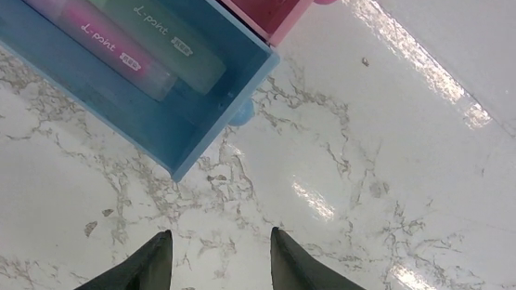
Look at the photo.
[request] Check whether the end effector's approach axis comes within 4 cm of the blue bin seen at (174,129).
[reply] yep
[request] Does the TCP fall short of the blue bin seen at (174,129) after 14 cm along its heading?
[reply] nope
